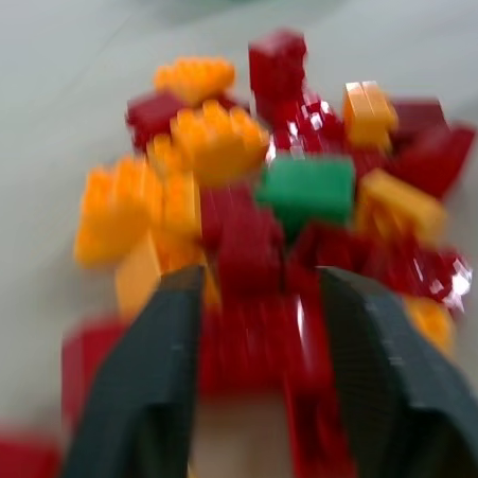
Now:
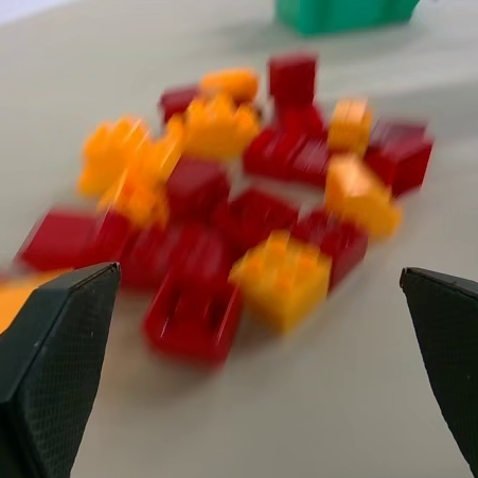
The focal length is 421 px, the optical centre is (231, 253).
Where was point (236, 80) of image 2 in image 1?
[210, 74]
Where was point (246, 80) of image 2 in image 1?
[222, 73]
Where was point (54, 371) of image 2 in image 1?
on the gripper
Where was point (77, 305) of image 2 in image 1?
on the gripper
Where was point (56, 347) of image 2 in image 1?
on the gripper
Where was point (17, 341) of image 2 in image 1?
on the gripper
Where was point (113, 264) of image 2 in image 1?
on the gripper
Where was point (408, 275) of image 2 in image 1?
on the gripper
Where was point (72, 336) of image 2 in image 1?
on the gripper
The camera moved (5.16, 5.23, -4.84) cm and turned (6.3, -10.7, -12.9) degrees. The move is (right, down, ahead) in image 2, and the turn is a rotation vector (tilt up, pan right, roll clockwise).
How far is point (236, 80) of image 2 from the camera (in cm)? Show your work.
Same point in image 1: (210, 74)
Lens distortion: small
Corrected for the turn = (210, 74) rotated by (-6.3, 10.7, 12.9) degrees = (322, 132)
Disparity in x = 322 − 236 = 86 px
Pixels from centre = 322 − 231 = 91 px
Depth = (focal length × move right − pixels from centre × move ahead) ÷ disparity = (421 × 5.16 − 91 × (-4.84)) ÷ 86 = (2172.36 − (-440.44)) ÷ 86 = 2612.8 ÷ 86 = 30.4 cm
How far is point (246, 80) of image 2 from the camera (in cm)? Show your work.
Same point in image 1: (222, 73)
Lens distortion: small
Corrected for the turn = (222, 73) rotated by (-6.3, 10.7, 12.9) degrees = (334, 133)
Disparity in x = 334 − 246 = 88 px
Pixels from centre = 334 − 231 = 103 px
Depth = (focal length × move right − pixels from centre × move ahead) ÷ disparity = (421 × 5.16 − 103 × (-4.84)) ÷ 88 = (2172.36 − (-498.52)) ÷ 88 = 2670.88 ÷ 88 = 30.4 cm
